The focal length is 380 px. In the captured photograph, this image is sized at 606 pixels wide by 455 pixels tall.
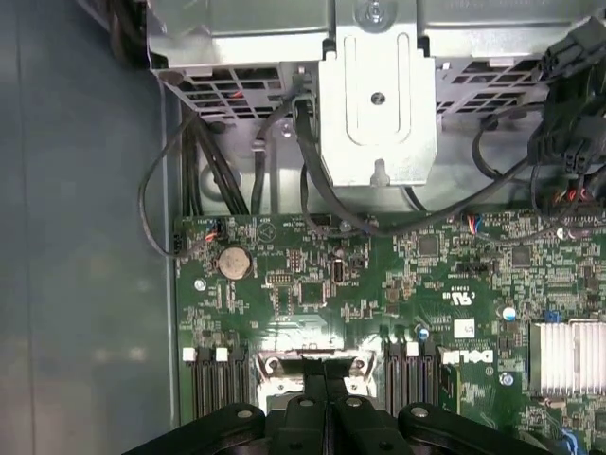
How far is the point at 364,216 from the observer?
0.241 metres

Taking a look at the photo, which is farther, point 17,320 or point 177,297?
point 177,297

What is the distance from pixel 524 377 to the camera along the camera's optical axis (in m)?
0.240

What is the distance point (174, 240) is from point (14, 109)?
4.89 inches

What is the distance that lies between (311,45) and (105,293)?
5.68 inches

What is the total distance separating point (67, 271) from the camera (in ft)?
0.482

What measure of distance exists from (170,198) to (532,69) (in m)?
0.214

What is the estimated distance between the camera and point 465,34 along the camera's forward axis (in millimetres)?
158

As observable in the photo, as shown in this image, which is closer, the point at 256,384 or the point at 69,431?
the point at 69,431

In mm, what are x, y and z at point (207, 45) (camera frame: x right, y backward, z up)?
(-41, -162, 81)

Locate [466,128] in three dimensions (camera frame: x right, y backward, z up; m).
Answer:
(0.111, -0.252, 0.071)

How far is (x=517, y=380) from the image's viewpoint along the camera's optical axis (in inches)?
9.46

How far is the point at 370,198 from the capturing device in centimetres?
25.4

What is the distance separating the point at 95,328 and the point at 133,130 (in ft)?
0.342

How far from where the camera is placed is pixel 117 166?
18.5 centimetres

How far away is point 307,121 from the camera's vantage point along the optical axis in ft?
0.576

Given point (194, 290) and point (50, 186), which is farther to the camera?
point (194, 290)

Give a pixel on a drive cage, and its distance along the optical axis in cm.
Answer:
[379,105], 15.8 cm
